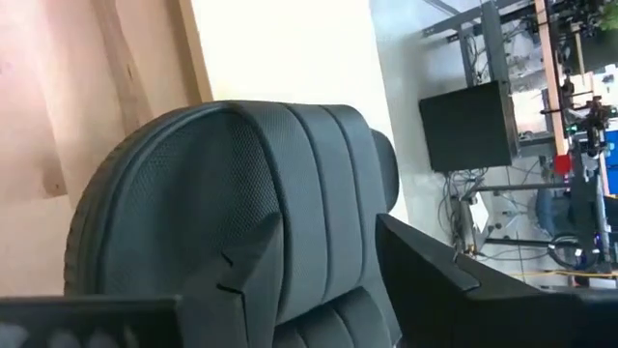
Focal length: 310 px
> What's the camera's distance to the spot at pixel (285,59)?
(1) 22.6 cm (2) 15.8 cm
1
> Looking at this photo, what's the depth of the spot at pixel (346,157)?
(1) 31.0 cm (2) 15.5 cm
2
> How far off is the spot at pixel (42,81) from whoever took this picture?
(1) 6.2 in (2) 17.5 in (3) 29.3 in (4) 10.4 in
1
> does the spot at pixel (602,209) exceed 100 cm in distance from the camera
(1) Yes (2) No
1
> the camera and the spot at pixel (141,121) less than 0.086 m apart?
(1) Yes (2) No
2
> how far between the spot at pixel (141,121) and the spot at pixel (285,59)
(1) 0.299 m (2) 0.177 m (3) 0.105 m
3
